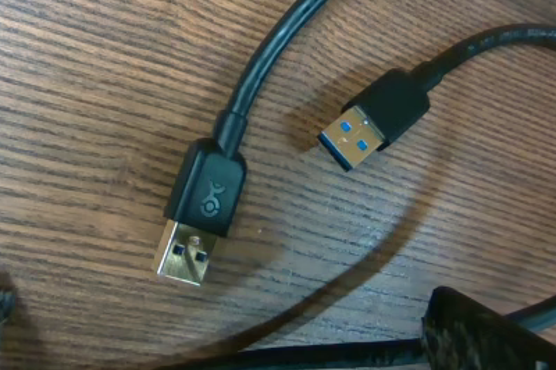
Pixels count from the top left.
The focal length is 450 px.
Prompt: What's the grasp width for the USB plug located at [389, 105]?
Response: 0.014 meters

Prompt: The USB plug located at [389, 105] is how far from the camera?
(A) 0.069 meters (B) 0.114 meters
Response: B

